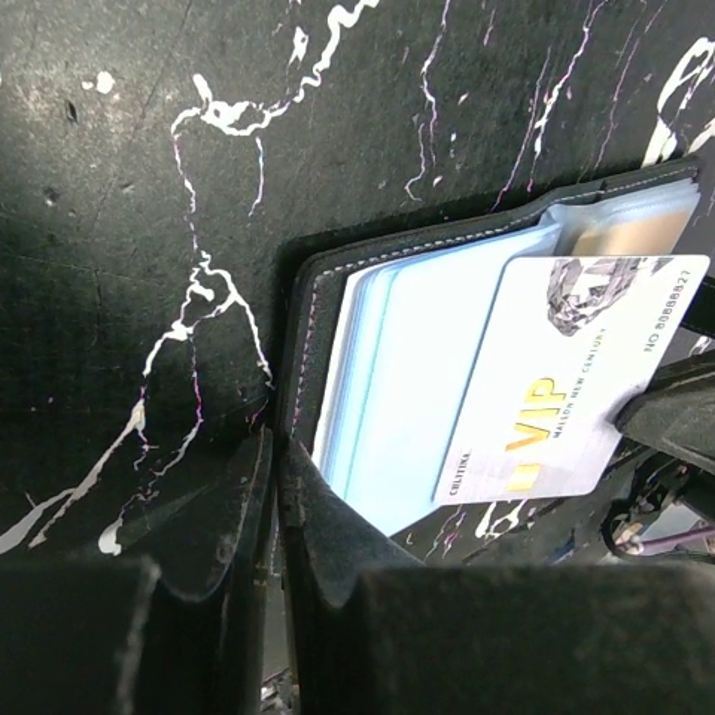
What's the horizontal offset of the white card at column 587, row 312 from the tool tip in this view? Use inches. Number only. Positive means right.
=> 3.1
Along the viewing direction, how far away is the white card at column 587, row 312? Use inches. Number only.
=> 6.3
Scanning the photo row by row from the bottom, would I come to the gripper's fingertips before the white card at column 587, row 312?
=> yes
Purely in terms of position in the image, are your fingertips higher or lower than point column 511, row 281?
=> lower
